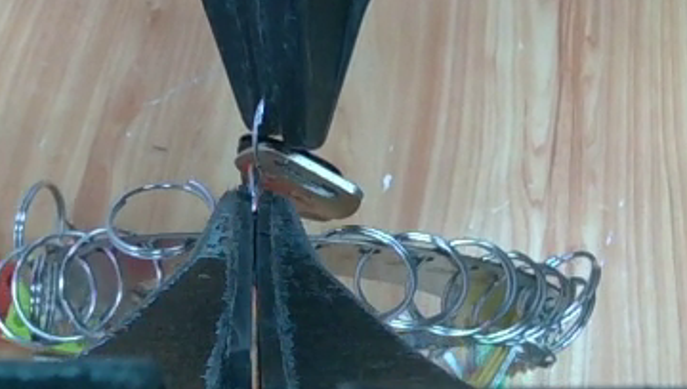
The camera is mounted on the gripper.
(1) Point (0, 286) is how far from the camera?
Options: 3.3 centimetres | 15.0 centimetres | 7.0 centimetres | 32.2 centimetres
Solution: 32.2 centimetres
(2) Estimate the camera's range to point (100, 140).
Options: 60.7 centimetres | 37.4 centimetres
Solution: 37.4 centimetres
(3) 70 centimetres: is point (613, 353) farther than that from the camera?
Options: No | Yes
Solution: No
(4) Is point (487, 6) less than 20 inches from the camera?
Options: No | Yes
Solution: Yes
